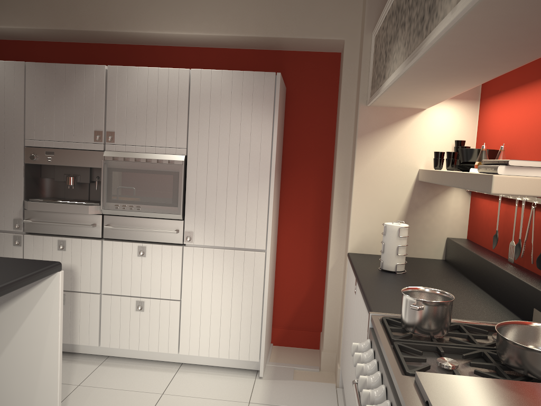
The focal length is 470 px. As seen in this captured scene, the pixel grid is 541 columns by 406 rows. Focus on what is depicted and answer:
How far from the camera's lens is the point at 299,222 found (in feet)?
13.6

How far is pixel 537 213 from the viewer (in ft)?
7.65

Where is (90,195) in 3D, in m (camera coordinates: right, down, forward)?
(-1.44, -0.04, 3.75)

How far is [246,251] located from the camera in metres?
3.45

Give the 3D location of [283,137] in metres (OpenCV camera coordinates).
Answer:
(0.11, -0.55, 4.09)

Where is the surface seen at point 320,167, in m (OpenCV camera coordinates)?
(0.44, -0.28, 4.08)

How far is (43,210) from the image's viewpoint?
3.50 metres

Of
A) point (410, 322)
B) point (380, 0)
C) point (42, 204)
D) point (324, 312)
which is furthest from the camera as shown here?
point (324, 312)

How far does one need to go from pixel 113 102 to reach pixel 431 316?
8.85 ft

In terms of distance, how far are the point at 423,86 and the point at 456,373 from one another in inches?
57.0

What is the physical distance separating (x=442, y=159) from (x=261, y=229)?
134 cm

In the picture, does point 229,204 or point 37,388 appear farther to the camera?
point 229,204

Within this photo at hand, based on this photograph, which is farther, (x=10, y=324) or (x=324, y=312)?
(x=324, y=312)

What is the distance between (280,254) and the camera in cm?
417

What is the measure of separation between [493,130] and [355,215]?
1053 mm

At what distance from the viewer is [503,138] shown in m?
2.81

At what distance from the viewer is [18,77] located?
11.5 feet

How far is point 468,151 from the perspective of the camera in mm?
2687

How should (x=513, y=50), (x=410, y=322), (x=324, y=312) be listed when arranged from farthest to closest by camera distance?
(x=324, y=312) > (x=410, y=322) > (x=513, y=50)

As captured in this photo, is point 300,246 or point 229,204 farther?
point 300,246

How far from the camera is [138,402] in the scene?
10.2ft

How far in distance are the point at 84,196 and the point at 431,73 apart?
2.82 m

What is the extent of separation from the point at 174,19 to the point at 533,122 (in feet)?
8.68
